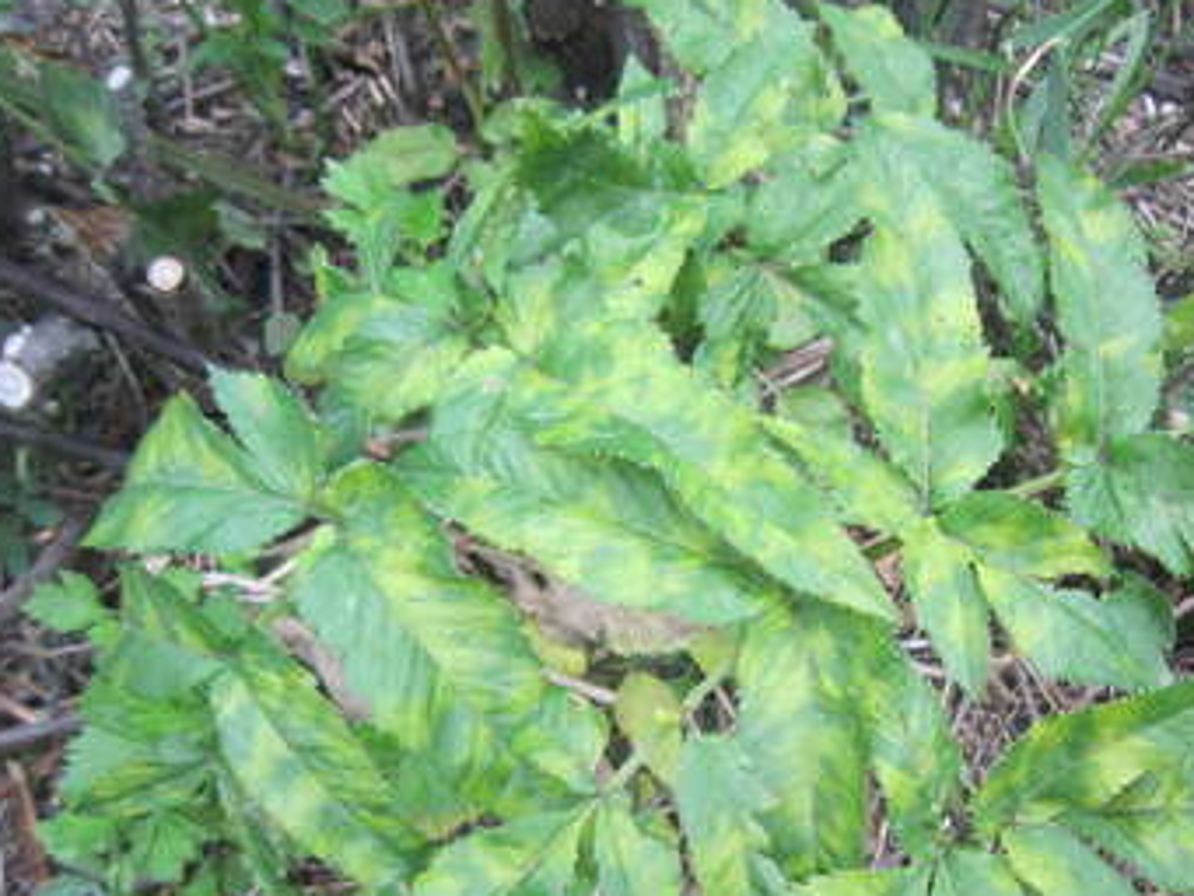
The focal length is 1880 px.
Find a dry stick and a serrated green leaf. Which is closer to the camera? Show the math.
Dry stick: pixel (85, 309), depth ~ 59.1 cm
Serrated green leaf: pixel (593, 530), depth ~ 44.8 cm
Comparison: 44.8 < 59.1
Closer: serrated green leaf
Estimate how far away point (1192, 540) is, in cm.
46.5
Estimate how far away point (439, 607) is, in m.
0.44
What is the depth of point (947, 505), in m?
0.47
